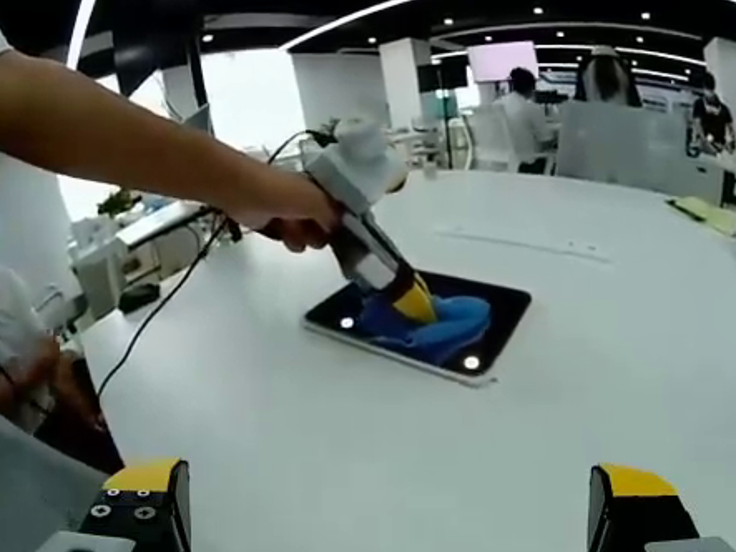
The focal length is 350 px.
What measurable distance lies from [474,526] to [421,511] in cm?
3.4

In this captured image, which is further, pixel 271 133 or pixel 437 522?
pixel 271 133

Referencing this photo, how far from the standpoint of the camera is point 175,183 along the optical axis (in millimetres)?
241

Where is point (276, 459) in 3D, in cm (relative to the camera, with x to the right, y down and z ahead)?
(-6.9, 13.6, 23.0)

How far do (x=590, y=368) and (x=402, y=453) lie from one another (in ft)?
0.58

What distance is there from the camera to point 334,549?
6.23 inches

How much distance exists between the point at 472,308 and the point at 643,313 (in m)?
0.21

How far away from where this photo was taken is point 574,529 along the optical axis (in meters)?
0.14

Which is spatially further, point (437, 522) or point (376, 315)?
point (376, 315)

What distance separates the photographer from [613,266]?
1.314 feet

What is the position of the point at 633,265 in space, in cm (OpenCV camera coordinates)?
(37.9, -2.5, 39.5)

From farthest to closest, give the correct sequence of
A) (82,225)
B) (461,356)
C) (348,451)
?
(82,225) → (461,356) → (348,451)

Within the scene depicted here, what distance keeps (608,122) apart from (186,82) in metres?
4.83

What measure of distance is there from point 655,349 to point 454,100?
13.705 feet

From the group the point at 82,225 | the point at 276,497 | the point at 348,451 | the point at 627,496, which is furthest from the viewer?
the point at 82,225

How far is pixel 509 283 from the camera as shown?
0.41 metres

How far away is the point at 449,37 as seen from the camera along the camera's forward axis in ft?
16.15

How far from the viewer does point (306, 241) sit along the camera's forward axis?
1.073 ft

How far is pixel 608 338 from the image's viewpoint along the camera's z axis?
0.914 feet

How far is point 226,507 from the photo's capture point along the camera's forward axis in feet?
0.63

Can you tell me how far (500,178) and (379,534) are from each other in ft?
3.43

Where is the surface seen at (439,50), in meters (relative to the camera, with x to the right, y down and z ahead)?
(1.254, -4.074, 5.255)
